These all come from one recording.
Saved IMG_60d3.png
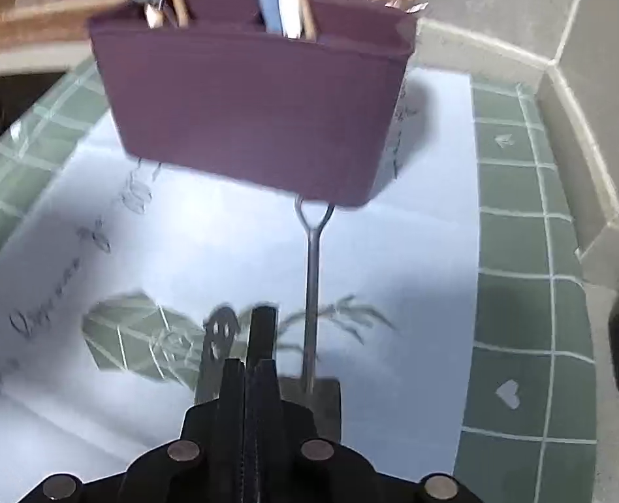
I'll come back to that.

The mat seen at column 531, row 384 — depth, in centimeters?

approx. 18.4 centimeters

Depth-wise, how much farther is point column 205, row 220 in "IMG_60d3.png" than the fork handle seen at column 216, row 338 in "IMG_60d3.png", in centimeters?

approx. 4.3 centimeters

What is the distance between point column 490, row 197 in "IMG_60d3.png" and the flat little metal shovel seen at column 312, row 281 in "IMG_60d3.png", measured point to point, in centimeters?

approx. 14.2 centimeters

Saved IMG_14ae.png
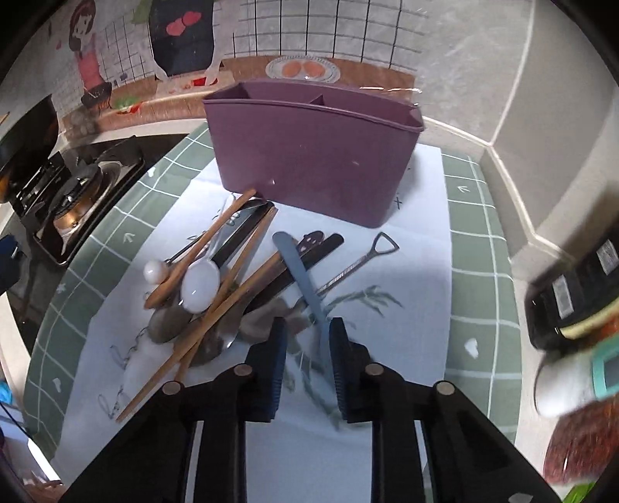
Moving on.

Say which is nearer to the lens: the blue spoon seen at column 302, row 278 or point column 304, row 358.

point column 304, row 358

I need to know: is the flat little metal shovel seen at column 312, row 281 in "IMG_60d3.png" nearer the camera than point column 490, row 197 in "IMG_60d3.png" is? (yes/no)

yes

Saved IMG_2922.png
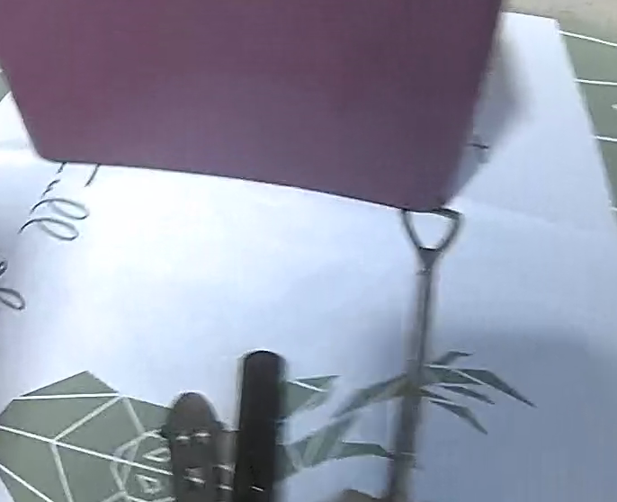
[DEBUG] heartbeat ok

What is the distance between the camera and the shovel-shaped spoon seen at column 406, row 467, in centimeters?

approx. 14.5 centimeters

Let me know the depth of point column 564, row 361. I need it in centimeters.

approx. 17.1 centimeters

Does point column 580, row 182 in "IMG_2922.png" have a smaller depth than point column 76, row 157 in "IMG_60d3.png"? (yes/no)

yes

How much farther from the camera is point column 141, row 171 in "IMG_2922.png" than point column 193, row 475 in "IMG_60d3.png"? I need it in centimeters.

15.2 centimeters

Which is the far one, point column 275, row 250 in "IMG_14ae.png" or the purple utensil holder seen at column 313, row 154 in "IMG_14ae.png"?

point column 275, row 250 in "IMG_14ae.png"

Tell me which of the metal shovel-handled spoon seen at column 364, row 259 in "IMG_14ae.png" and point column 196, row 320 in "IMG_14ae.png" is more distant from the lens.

the metal shovel-handled spoon seen at column 364, row 259 in "IMG_14ae.png"

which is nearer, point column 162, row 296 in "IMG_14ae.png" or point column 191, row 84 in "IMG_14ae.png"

point column 162, row 296 in "IMG_14ae.png"

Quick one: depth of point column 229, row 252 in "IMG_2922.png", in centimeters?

approx. 19.3 centimeters

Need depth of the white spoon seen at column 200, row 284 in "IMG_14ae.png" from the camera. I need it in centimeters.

approx. 17.2 centimeters

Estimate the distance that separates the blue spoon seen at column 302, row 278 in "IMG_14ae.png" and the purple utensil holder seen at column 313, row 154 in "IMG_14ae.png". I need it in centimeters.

approx. 9.8 centimeters

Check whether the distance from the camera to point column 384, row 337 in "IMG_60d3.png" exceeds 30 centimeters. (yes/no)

no

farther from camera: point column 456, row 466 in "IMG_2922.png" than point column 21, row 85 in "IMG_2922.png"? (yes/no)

no

